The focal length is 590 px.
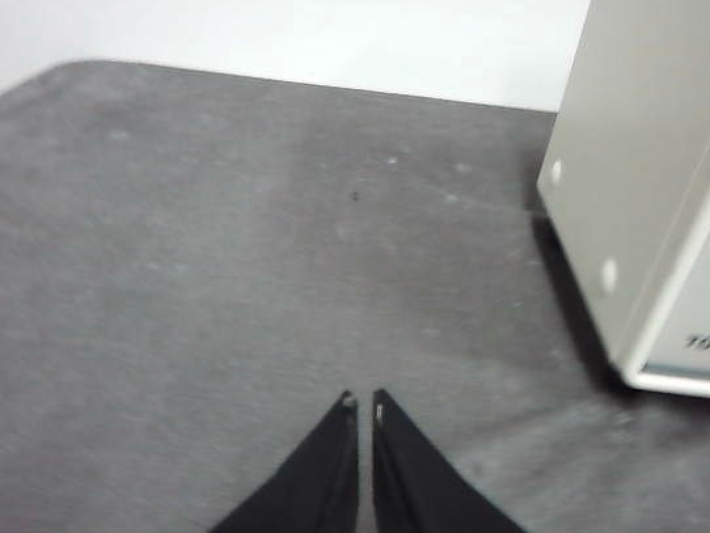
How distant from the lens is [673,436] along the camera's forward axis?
0.283 metres

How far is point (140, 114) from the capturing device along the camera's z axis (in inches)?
22.48

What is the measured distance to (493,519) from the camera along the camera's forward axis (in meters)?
0.075

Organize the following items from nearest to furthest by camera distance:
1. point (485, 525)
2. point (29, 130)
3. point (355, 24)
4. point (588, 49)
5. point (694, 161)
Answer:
point (485, 525) → point (694, 161) → point (588, 49) → point (29, 130) → point (355, 24)

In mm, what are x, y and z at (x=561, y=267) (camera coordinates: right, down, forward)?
(141, 1, 404)

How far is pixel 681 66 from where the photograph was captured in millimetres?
246

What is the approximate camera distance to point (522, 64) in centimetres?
66.5

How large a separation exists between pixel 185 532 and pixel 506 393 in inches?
6.35

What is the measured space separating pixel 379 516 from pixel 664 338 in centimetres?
20.4

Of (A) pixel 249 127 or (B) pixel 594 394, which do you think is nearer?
(B) pixel 594 394

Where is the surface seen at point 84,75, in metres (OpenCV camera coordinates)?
(-0.293, -0.207, 0.653)

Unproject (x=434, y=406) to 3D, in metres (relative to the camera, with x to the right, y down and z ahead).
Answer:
(0.038, 0.068, 0.286)

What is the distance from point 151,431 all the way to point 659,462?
0.227 m

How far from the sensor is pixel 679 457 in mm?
273

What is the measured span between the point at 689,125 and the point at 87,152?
43.3 centimetres

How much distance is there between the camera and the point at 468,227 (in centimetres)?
44.0

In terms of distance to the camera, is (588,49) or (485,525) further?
(588,49)

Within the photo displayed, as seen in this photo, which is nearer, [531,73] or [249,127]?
[249,127]

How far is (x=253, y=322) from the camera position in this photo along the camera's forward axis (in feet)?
1.068

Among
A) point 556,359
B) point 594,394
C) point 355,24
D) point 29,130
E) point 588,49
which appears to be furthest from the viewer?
point 355,24

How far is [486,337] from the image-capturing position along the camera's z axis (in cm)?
33.4

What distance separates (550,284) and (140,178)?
310 mm

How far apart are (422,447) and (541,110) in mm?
668
